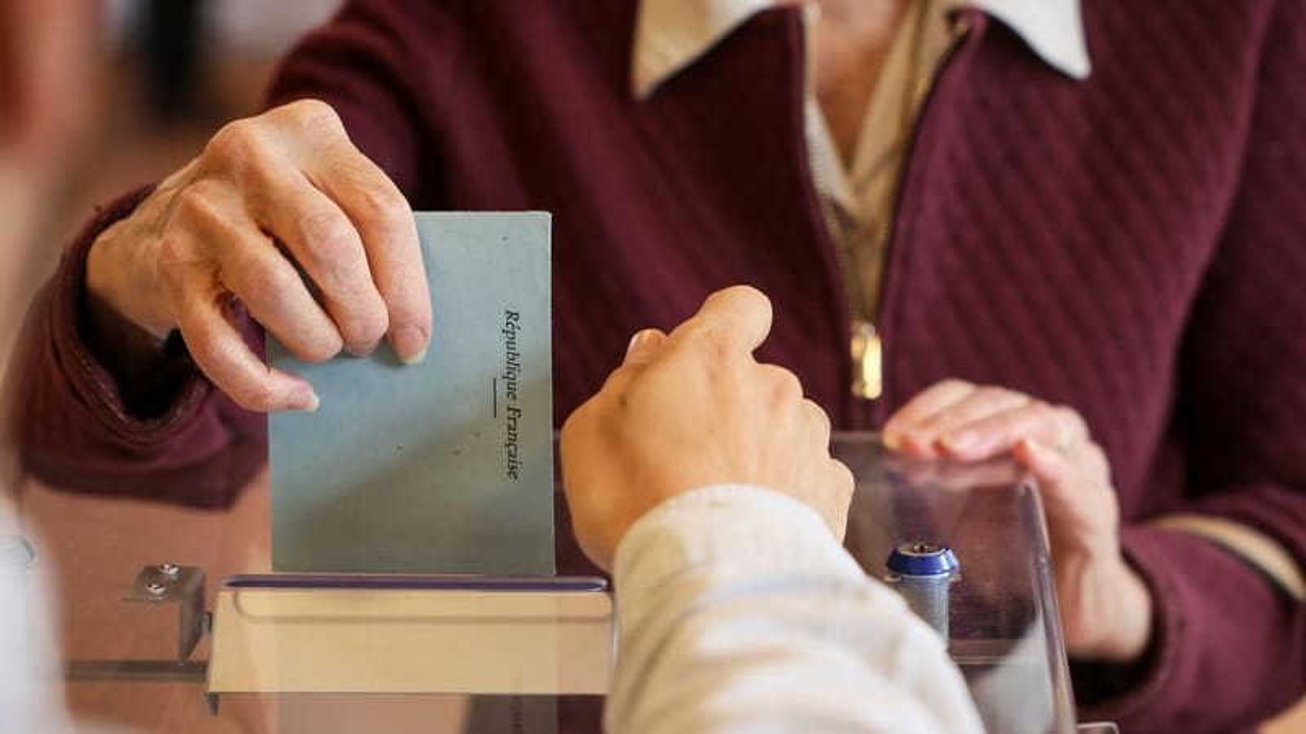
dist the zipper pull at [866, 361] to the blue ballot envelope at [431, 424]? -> It's about 37.5 cm.
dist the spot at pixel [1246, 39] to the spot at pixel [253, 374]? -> It's about 54.4 cm.
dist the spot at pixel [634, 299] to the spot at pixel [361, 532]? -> It's about 33.6 cm.
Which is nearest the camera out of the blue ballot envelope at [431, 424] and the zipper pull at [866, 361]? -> The blue ballot envelope, by the look of it.
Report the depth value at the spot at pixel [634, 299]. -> Roughly 114.8 cm from the viewpoint.
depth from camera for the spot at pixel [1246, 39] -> It's 117.8 cm away.
